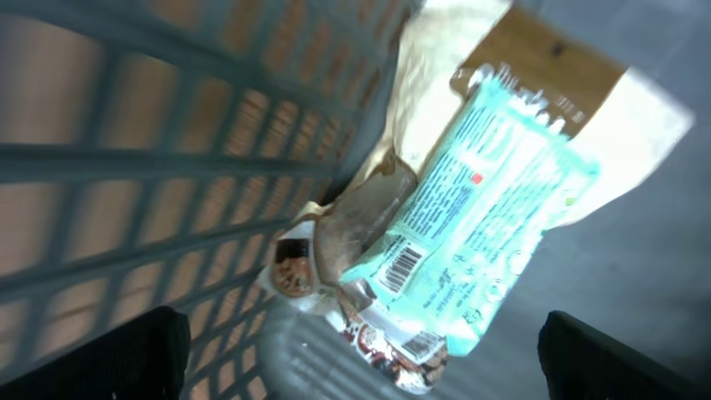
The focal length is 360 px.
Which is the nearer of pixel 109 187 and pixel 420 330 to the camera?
pixel 109 187

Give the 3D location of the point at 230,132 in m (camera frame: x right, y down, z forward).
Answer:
(-0.048, -0.026, 0.136)

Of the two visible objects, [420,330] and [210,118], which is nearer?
[210,118]

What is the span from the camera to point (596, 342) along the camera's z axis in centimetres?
7.3

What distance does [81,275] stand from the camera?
0.113 meters

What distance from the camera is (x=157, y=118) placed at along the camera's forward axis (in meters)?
0.108

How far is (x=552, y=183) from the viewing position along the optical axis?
17.4 cm

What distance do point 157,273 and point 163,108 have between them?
0.226ft

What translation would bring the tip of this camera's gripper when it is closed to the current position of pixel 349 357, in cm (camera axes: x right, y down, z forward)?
(-0.4, 8.0, 16.6)

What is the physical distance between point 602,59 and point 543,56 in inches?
1.32

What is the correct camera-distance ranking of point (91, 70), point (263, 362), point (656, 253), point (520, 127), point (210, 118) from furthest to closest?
point (263, 362)
point (656, 253)
point (520, 127)
point (210, 118)
point (91, 70)

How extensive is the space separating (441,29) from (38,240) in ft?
0.651

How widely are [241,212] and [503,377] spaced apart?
194 mm

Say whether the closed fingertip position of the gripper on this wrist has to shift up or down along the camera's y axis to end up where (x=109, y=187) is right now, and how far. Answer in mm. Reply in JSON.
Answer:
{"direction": "up", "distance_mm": 38}

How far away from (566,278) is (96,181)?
0.761 ft

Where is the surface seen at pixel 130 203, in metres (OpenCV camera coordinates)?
(-0.073, 0.001, 0.115)

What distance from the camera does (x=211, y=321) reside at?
0.194 m

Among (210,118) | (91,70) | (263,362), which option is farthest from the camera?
(263,362)

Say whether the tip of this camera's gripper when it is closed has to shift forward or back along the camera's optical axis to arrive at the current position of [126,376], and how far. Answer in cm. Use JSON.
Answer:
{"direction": "back", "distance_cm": 2.1}

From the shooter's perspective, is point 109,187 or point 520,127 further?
point 520,127

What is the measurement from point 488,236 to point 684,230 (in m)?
0.111

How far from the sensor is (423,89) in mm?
195

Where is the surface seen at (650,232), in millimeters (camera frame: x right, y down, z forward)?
(160, 17, 195)

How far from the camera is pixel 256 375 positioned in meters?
0.266

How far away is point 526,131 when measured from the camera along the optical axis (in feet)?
0.573

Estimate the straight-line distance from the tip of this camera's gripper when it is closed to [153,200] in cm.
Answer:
8.1

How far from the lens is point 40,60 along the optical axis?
0.254 ft
